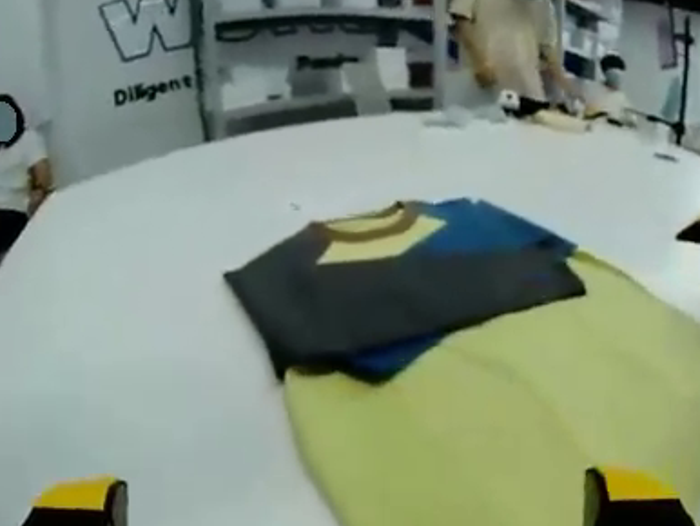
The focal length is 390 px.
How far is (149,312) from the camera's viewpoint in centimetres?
31.4

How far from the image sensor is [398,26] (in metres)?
2.702

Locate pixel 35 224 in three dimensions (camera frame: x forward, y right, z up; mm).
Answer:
(584, -633, 98)

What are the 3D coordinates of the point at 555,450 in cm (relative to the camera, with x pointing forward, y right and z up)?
(18.1, 12.0, -10.6)

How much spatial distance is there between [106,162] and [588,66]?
15.713ft

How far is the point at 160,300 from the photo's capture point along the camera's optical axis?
0.331 meters

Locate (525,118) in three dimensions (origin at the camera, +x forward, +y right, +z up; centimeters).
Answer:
(120.9, 61.6, 52.7)

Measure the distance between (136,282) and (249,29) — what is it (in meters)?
2.531

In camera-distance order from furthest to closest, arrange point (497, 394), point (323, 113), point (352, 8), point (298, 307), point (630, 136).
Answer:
point (323, 113), point (352, 8), point (630, 136), point (298, 307), point (497, 394)

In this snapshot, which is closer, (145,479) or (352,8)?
(145,479)

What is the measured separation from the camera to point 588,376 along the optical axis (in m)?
0.226

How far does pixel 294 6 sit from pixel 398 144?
1.595 metres

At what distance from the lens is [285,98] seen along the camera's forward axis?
2196mm

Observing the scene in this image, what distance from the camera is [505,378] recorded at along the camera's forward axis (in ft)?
0.767

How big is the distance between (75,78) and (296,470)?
2.660 metres

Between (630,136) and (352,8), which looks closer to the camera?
(630,136)

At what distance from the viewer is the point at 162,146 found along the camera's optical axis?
2.278 m

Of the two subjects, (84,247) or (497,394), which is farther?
(84,247)

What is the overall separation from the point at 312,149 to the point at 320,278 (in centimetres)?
50.6

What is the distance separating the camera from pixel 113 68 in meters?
1.885

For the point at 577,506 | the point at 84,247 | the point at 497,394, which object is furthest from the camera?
the point at 84,247

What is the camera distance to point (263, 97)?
201.8 centimetres

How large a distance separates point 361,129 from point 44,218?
77.3 cm
